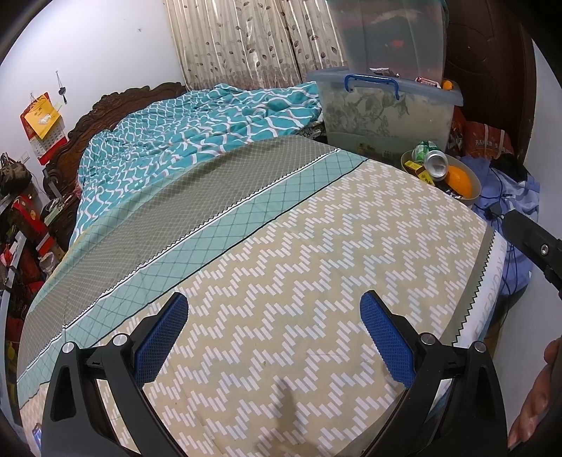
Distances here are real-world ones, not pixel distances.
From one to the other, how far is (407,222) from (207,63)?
85.05 inches

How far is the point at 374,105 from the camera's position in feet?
1.508

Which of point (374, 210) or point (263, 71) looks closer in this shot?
point (374, 210)

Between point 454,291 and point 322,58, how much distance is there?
53.85 inches

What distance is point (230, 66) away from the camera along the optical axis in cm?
134.6

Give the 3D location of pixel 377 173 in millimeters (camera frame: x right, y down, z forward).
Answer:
(193, -119, 365)

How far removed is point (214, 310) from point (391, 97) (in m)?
0.598

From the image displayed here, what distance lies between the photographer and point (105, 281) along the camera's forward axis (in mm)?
303

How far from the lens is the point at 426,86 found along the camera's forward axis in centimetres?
31.2

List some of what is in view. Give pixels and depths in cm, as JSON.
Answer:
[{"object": "green-and-white wrapper", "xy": [423, 148], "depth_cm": 35.8}]

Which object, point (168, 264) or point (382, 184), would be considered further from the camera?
point (382, 184)

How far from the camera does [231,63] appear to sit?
1.314m

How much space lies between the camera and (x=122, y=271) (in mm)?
313

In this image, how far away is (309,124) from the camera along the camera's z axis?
0.658 metres

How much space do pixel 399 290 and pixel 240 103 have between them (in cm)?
130.2

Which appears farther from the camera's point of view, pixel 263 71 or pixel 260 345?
pixel 263 71

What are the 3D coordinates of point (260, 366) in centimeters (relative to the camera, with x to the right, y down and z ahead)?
(-1.5, 12.6, 18.2)

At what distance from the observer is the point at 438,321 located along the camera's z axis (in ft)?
0.550
